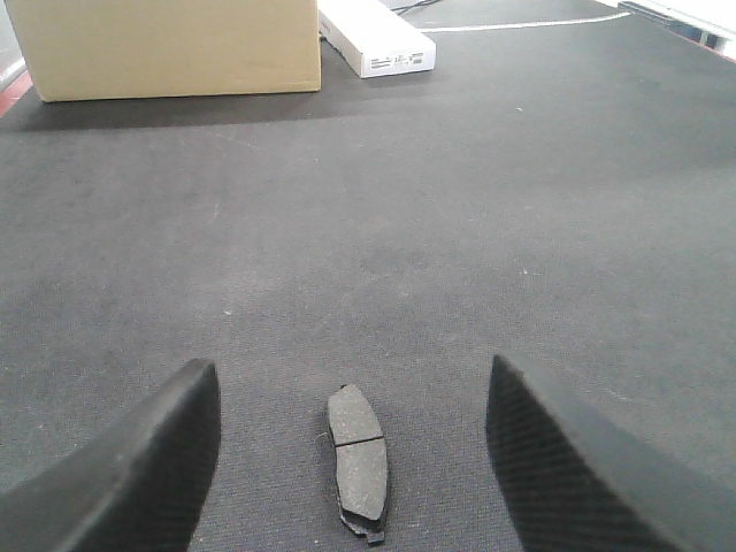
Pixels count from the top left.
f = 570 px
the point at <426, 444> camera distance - 388mm.
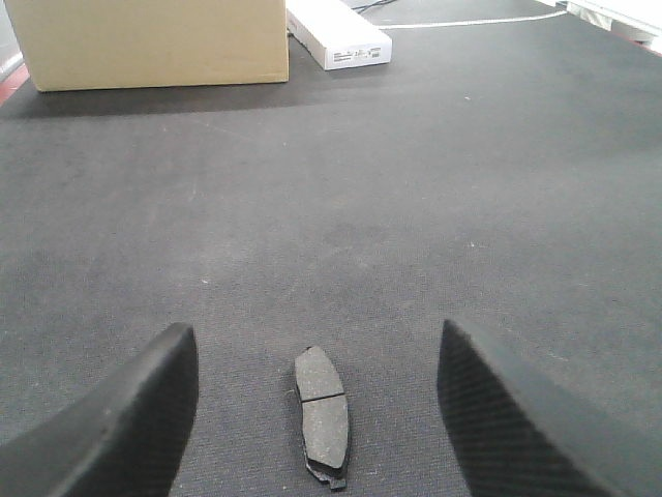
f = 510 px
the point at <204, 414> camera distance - 379mm.
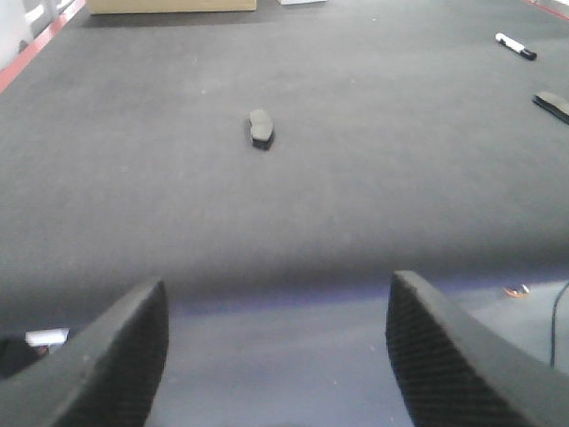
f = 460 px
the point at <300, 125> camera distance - 724mm.
